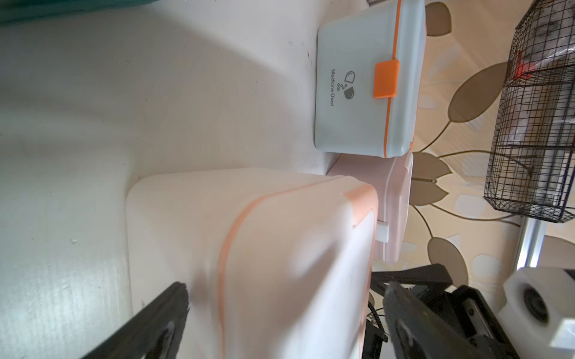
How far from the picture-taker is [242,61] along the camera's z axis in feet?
0.732

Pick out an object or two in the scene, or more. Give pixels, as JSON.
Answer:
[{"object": "kit", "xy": [265, 233]}]

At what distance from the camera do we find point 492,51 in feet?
1.556

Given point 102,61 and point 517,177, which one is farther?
point 517,177

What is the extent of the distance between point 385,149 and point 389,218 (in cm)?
15.4

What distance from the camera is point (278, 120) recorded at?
28.9cm

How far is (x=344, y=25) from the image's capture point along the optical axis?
0.315 meters

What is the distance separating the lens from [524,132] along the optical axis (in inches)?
15.06

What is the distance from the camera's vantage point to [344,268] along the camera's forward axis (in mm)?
113

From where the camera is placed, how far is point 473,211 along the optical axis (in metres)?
0.530

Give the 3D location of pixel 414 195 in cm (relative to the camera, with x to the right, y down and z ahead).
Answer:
(38.7, 4.7, 60.6)

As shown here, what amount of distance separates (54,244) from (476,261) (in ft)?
2.614

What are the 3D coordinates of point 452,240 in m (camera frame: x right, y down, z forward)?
(0.468, 0.163, 0.565)

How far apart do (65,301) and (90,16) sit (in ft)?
0.578

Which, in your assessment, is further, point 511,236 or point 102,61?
point 511,236

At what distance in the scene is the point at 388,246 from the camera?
0.430 metres

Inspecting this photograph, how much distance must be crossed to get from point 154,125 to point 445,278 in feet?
1.028

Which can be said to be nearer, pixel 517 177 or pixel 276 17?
pixel 276 17
